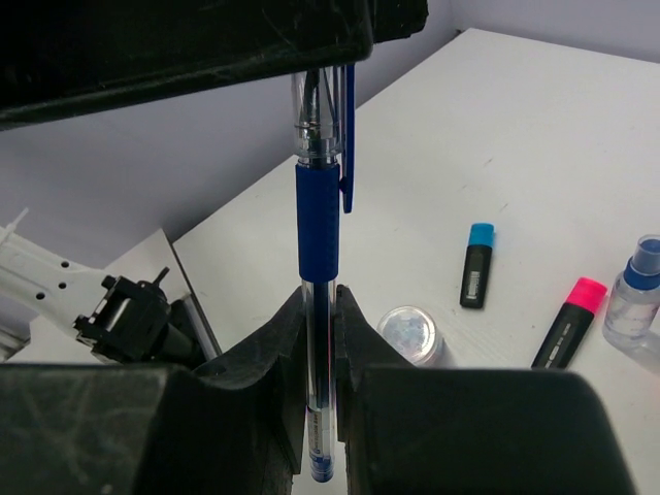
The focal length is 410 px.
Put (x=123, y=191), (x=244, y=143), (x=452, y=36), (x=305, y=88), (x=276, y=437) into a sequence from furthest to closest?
(x=452, y=36)
(x=244, y=143)
(x=123, y=191)
(x=305, y=88)
(x=276, y=437)

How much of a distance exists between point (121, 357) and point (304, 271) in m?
0.385

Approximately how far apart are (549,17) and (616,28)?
10.9 centimetres

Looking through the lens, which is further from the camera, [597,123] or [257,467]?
[597,123]

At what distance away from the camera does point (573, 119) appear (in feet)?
1.764

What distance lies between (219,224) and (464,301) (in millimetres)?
431

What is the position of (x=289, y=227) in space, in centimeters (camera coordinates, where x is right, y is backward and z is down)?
(-7.5, -60.8, -2.6)

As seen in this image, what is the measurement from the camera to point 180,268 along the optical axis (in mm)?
639

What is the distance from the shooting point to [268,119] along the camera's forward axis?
725 mm

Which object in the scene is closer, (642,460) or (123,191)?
(642,460)

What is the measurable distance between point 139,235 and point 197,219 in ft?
0.336

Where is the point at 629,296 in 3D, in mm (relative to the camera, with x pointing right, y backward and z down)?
(215, -297, 39)

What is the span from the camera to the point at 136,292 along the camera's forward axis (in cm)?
41.9

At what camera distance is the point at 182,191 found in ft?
2.324

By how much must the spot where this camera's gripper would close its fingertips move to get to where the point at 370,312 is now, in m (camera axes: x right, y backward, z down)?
(0.042, -0.316, 0.059)

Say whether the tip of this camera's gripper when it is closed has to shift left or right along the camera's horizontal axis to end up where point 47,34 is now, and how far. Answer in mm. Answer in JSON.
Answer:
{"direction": "left", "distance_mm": 46}

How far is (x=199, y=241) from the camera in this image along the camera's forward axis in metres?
0.669

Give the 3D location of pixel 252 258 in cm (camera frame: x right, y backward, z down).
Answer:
(-12.8, -59.5, 2.0)

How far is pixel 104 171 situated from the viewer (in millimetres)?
627

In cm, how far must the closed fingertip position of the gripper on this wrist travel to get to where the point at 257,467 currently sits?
9.3

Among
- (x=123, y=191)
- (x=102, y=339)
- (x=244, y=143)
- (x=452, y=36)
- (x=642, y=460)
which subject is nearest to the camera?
(x=642, y=460)

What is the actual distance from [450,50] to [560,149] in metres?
0.356

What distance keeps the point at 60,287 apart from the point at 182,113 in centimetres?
35.9

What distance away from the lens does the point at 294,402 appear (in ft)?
0.251

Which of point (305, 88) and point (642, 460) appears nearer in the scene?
point (305, 88)

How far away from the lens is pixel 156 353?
0.451 metres

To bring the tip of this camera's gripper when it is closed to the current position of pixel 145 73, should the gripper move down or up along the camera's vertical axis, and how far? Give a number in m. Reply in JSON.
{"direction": "up", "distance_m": 0.051}
